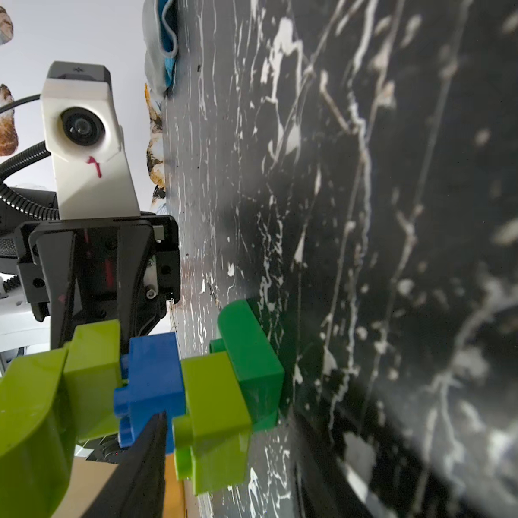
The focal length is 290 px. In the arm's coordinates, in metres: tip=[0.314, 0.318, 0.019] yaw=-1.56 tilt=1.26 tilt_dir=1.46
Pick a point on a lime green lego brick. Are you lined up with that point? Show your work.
Lime green lego brick: pixel (7, 477)
Where the gripper would land, going straight down: (229, 428)
Gap right in the image: about 0.000 m
Gap up in the image: about 0.004 m
Image right, in the arm's axes = (cos(yaw), sin(yaw)) = (cos(-1.56), sin(-1.56)) = (0.011, -1.000)
Image up, in the arm's axes = (-sin(yaw), cos(yaw)) = (1.000, 0.011)
Move = gap right * image right + gap up * image up = 0.000 * (0.011, -1.000) + 0.004 * (1.000, 0.011) = (0.004, 0.000) m
New position = tip + move = (0.314, 0.318) + (0.004, 0.000) = (0.318, 0.318) m
Length of the move = sqrt(0.004^2 + 0.000^2) = 0.004 m
Lined up (within 0.02 m)? 0.004 < 0.02, so yes
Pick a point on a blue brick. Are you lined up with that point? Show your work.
Blue brick: pixel (151, 394)
Where the gripper would land, going straight down: (229, 428)
Gap right in the image: about -0.013 m
Gap up in the image: about 0.008 m
Image right, in the arm's axes = (cos(yaw), sin(yaw)) = (cos(-1.56), sin(-1.56)) = (0.011, -1.000)
Image up, in the arm's axes = (-sin(yaw), cos(yaw)) = (1.000, 0.011)
Move = gap right * image right + gap up * image up = -0.013 * (0.011, -1.000) + 0.008 * (1.000, 0.011) = (0.008, 0.013) m
New position = tip + move = (0.314, 0.318) + (0.008, 0.013) = (0.322, 0.331) m
Length of the move = sqrt(0.008^2 + 0.013^2) = 0.015 m
Lined up (within 0.02 m)? 0.015 < 0.02, so yes
